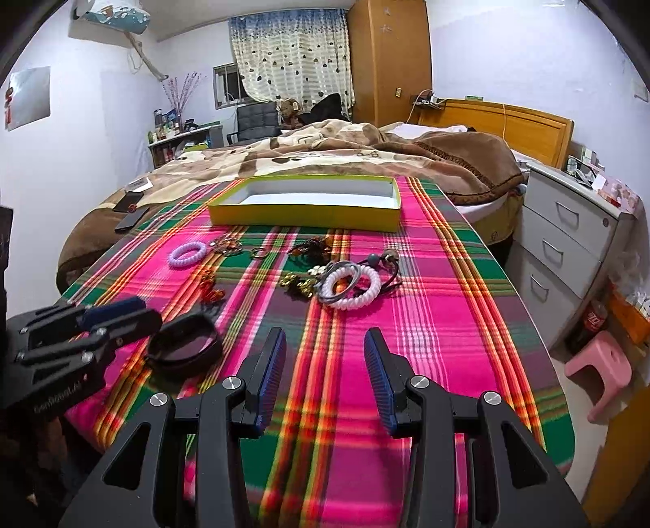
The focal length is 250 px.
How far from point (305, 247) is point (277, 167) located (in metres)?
0.730

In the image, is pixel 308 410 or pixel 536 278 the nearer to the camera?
pixel 308 410

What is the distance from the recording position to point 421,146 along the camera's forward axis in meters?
0.977

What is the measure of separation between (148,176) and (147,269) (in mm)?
954

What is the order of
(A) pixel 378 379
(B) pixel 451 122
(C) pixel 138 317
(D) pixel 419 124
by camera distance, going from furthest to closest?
(D) pixel 419 124 > (B) pixel 451 122 > (C) pixel 138 317 > (A) pixel 378 379

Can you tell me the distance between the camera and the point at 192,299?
0.733ft

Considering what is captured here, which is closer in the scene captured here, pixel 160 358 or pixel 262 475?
pixel 262 475

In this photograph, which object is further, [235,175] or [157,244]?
[235,175]

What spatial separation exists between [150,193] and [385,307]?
3.258ft

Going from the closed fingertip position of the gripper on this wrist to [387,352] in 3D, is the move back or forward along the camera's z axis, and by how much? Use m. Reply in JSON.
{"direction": "back", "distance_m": 0.035}

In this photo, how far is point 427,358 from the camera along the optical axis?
161mm

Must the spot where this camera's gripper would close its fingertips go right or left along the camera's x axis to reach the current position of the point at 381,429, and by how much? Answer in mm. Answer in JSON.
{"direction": "right", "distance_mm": 33}

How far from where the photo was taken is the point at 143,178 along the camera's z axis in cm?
82.0

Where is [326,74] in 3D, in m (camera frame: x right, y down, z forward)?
(0.032, -2.190, 2.123)

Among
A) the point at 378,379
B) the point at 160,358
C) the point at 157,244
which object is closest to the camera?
the point at 378,379

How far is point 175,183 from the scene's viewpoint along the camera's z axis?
2.587ft

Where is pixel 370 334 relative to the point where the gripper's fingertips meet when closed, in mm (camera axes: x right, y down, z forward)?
(20, -8, -20)

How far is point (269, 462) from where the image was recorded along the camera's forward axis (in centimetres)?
10.8

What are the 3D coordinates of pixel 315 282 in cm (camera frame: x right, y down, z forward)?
(-0.7, 0.9, 23.7)

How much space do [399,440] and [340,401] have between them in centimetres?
4.5

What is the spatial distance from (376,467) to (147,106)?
3.093m

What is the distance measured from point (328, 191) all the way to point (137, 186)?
0.883 m

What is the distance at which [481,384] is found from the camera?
0.447 feet

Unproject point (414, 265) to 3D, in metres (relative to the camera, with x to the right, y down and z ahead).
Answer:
(0.097, -0.008, 0.255)

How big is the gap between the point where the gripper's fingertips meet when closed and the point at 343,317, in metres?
0.071

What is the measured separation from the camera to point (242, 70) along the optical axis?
6.396 feet

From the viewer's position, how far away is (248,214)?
1.116ft
